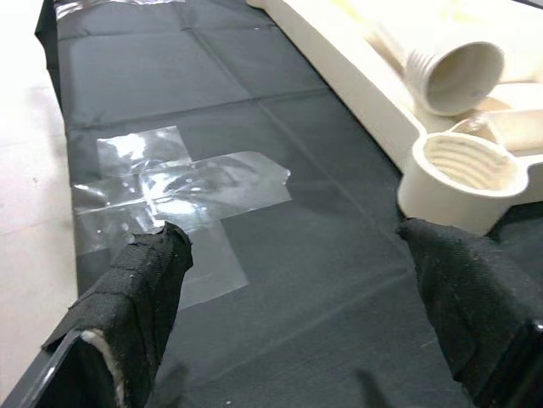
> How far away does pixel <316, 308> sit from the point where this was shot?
16.8 cm.
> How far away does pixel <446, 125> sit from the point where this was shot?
24.1 cm.
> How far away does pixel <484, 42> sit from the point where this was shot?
22.3 cm.
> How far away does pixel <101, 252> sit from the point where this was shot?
18.4 cm.
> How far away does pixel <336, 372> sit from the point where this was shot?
14.7 cm.
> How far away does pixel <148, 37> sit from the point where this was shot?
40.3 cm.
